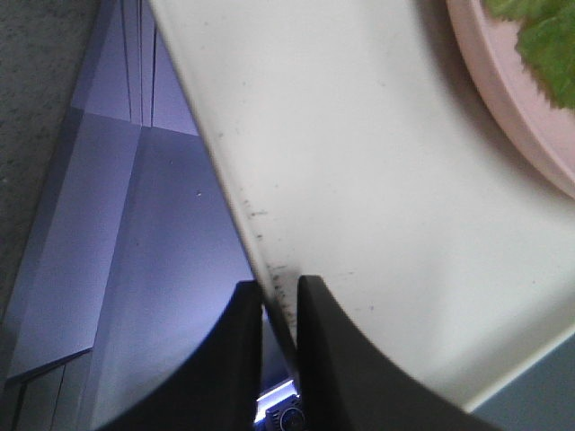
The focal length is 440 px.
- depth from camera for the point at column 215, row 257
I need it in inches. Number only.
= 41.0
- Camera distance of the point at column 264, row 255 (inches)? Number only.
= 5.3
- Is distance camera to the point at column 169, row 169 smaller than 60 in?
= Yes
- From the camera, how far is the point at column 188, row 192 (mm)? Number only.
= 1053
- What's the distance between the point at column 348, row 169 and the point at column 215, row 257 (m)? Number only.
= 0.925
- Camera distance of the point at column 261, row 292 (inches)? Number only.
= 4.5
